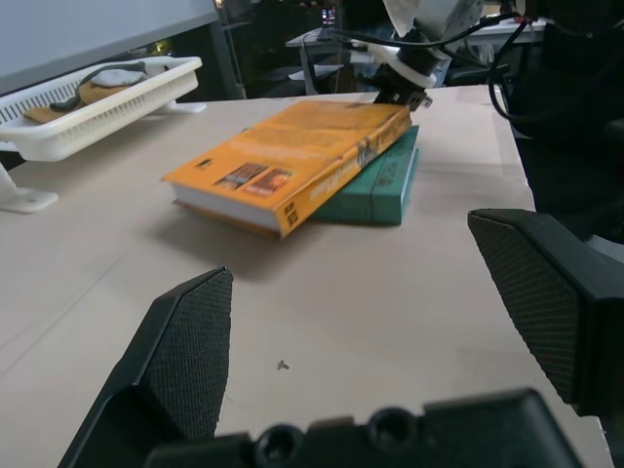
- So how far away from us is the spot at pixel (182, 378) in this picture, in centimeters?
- Close to 7.2 centimeters.
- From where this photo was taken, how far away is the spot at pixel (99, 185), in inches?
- About 19.6 inches from the camera.
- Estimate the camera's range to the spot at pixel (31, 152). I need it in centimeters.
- Maybe 44.8 centimeters.
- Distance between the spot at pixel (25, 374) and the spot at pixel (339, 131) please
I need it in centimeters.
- The distance is about 32.6 centimeters.
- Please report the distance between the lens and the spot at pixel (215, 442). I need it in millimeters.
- Estimated at 52 millimeters.
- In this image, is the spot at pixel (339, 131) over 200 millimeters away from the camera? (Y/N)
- Y
